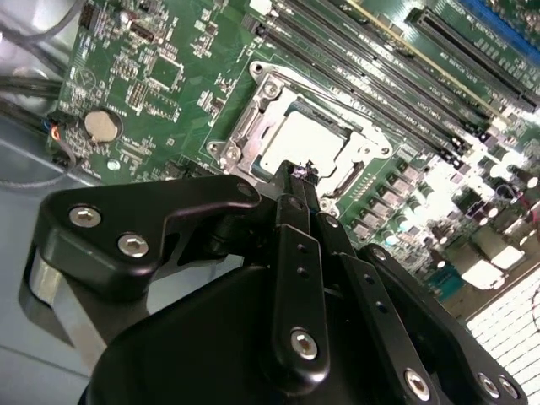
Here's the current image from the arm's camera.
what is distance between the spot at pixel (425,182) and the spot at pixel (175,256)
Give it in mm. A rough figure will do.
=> 185
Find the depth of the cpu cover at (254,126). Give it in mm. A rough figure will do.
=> 201
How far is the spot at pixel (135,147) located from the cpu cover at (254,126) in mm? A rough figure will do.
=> 80
